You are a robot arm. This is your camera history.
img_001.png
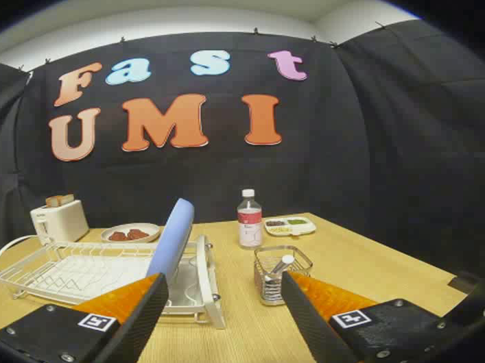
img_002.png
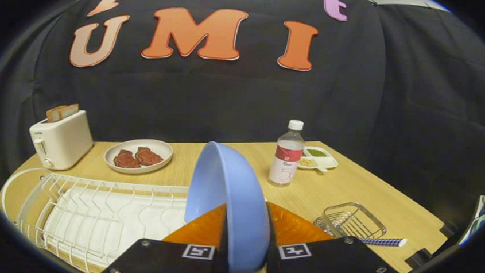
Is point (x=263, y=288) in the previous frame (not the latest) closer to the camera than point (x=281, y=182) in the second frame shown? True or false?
True.
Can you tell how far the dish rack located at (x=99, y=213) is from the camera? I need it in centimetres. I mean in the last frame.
22.8 cm.
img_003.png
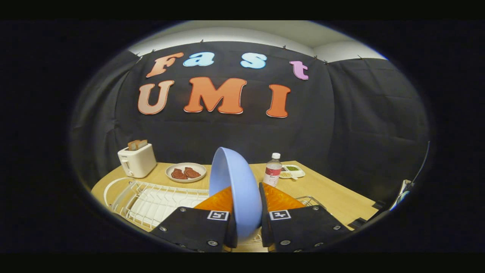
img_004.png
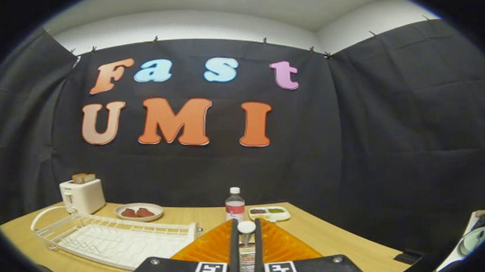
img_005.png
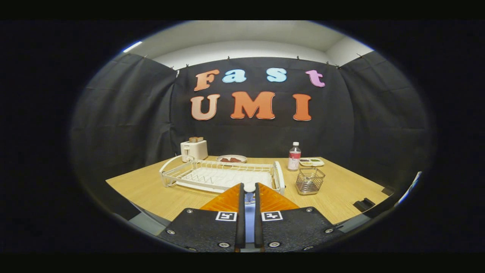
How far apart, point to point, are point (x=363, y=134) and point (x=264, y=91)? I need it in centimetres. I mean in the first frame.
50.3 cm.
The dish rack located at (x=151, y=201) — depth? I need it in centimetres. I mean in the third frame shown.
26.8 cm.
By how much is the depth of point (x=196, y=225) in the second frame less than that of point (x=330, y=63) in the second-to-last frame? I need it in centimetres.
97.5 cm.
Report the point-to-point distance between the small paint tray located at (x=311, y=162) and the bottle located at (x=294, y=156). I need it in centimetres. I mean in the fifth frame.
22.0 cm.
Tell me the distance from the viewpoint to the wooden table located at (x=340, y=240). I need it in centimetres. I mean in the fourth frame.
41.8 cm.
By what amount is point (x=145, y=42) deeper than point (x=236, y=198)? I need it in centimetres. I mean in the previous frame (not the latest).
33.9 cm.
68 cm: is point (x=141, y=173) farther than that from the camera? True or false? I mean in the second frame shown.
False.
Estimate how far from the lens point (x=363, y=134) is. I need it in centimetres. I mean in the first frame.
92.6 cm.
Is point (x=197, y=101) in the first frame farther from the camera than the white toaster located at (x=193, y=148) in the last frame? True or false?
True.
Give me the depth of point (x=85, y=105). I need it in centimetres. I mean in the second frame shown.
50.8 cm.
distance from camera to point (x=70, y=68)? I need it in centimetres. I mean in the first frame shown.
68.1 cm.
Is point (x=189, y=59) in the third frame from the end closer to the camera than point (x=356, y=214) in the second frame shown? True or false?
False.
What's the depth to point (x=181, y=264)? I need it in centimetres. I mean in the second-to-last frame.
6.2 cm.
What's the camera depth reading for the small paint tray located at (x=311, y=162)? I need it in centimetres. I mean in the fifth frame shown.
69.6 cm.
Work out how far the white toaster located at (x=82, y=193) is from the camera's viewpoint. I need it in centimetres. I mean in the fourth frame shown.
45.5 cm.
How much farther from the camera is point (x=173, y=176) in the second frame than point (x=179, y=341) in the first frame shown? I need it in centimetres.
18.7 cm.
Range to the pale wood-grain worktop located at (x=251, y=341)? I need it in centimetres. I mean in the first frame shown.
22.4 cm.
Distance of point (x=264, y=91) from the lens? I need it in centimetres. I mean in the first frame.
85.5 cm.
